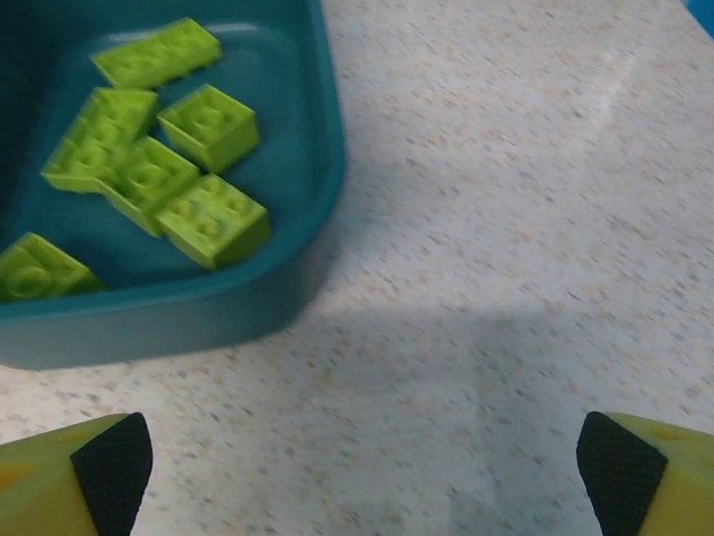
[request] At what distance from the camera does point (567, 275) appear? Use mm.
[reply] 193mm
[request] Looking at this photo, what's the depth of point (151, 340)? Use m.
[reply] 0.142m
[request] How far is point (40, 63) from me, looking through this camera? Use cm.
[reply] 24.3cm
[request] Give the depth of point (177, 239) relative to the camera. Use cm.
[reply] 18.3cm
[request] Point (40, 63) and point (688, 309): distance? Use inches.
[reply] 13.6in
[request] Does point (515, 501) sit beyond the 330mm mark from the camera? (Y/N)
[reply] N
